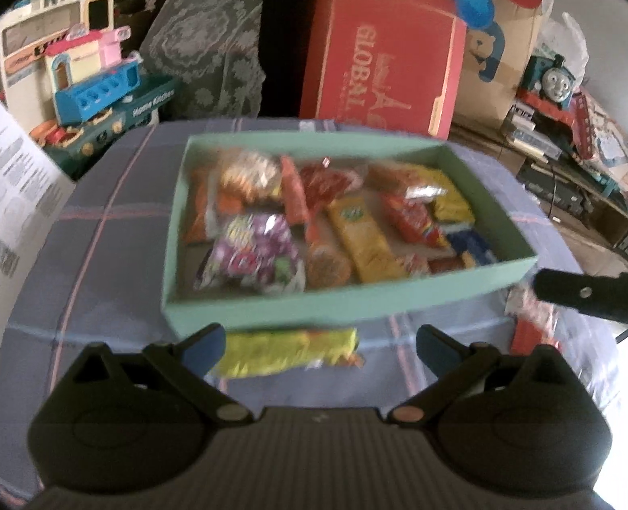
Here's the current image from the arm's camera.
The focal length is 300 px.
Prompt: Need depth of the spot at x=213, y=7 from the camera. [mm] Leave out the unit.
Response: 705

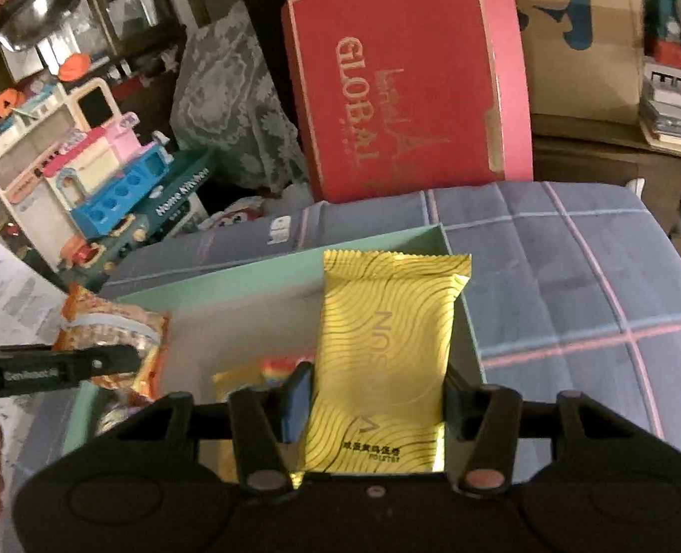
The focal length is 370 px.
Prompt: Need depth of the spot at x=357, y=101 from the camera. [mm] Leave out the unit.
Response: 479

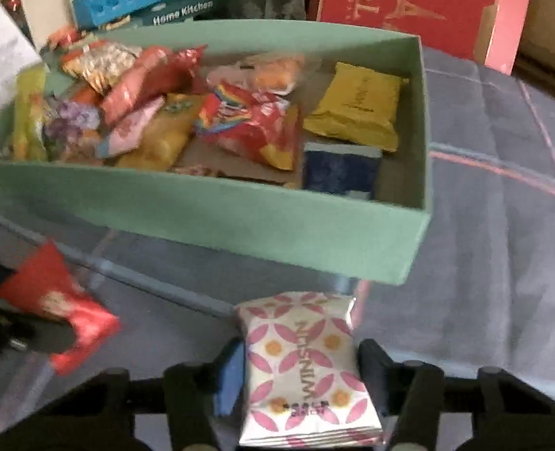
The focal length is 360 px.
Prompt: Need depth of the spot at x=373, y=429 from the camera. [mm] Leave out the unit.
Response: 109

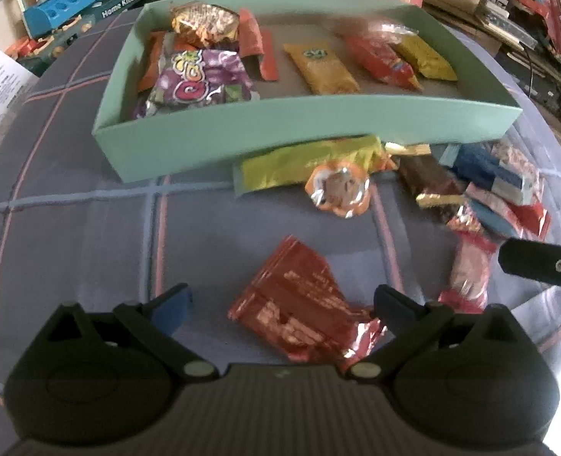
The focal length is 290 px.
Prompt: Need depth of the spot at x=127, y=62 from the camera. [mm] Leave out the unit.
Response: 196

